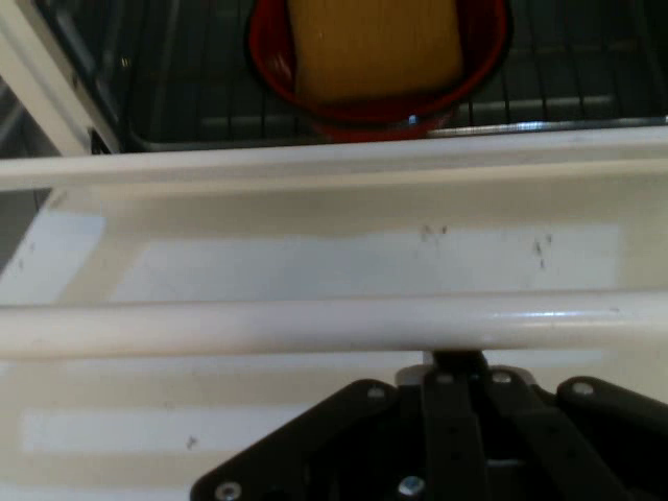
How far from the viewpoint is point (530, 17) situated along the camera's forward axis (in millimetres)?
531

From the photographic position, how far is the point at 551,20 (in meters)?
0.529

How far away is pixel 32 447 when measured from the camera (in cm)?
38.6

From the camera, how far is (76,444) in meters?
0.383

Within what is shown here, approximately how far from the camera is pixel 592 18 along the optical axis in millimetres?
526

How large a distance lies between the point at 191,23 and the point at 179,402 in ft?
1.136

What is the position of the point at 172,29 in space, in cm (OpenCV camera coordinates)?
(-14.3, -19.5, 56.2)

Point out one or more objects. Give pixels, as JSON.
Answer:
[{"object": "red bowl", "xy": [365, 114]}, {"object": "yellow slab", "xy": [375, 41]}, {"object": "handle bar", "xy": [312, 324]}]

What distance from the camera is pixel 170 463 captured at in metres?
0.371

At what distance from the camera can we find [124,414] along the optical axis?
0.389 m

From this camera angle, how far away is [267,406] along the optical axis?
382 millimetres

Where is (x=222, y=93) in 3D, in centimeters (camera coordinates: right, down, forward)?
(-9.2, -12.9, 52.3)
